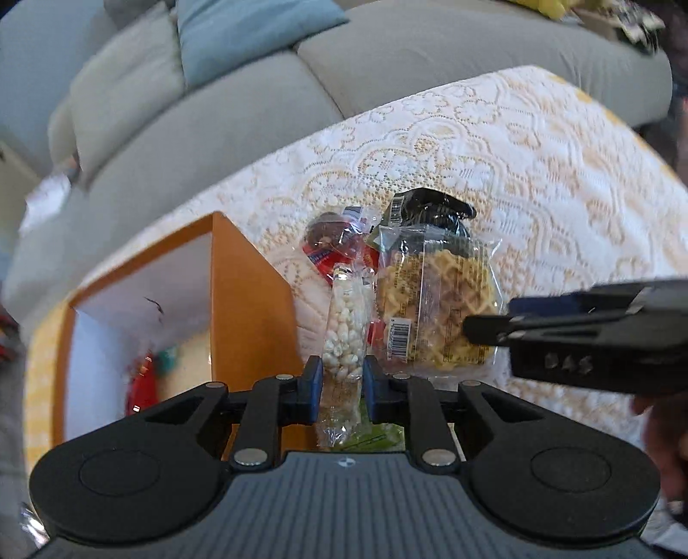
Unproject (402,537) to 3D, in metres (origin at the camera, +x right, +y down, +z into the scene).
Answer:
(0.009, 0.041, 0.040)

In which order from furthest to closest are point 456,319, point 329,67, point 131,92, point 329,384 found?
point 131,92
point 329,67
point 456,319
point 329,384

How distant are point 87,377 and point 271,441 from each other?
300mm

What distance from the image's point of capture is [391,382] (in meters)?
0.106

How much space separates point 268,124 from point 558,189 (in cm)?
43.7

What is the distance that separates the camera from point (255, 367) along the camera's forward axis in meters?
0.180

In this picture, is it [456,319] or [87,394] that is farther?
[87,394]

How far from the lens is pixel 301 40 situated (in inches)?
24.10

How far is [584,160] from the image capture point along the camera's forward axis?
10.42 inches

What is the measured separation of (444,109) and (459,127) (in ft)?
0.150

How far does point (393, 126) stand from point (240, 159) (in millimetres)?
238

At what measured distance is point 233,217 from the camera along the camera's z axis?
37.2 centimetres

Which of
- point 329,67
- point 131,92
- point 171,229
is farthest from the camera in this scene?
point 131,92

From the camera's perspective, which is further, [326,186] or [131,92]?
[131,92]

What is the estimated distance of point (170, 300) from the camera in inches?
10.68

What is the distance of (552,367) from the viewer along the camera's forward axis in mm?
108

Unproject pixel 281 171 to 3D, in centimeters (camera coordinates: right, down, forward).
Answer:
(-8.1, -14.7, 38.4)

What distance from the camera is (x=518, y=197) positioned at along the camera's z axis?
271mm

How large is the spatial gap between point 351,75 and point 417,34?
0.182 meters

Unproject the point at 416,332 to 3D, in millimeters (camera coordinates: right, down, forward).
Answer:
(44, 28, 197)

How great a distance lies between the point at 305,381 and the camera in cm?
10.7

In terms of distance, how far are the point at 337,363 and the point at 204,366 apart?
0.537 ft

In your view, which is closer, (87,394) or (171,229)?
(87,394)
